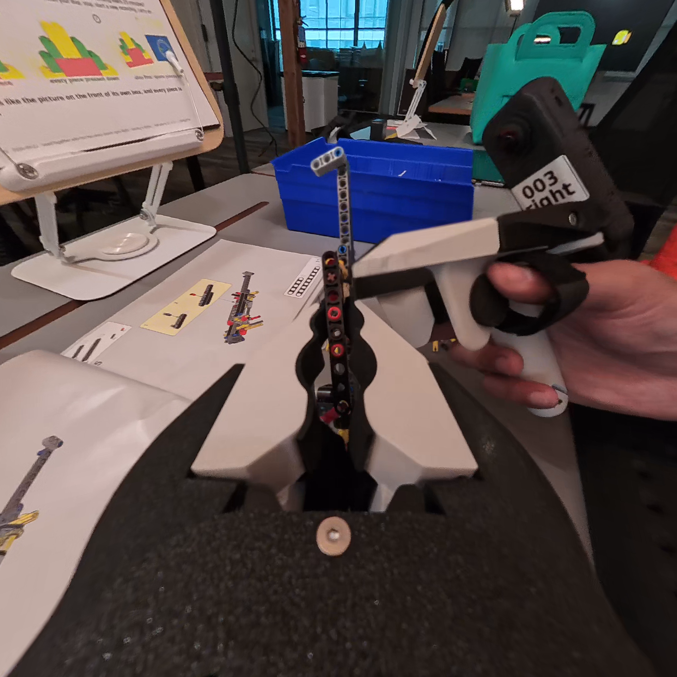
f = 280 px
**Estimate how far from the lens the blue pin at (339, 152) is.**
152 millimeters.

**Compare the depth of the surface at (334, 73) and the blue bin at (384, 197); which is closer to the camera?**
The blue bin at (384, 197).

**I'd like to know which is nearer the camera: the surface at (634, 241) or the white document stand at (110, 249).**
The white document stand at (110, 249).

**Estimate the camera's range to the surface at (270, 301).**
333 millimeters.

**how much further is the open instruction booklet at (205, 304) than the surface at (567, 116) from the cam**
161 millimeters.

